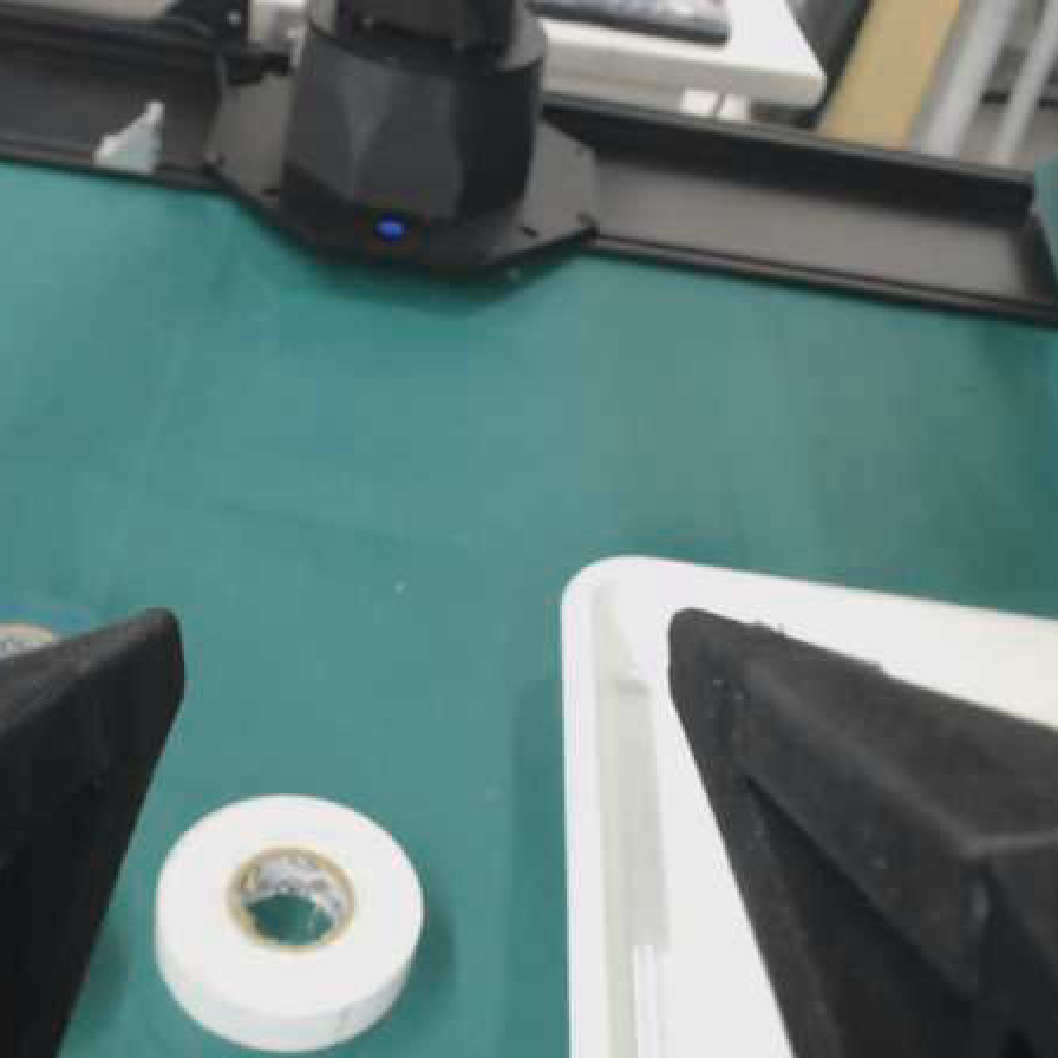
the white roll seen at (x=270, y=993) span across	0.073 meters
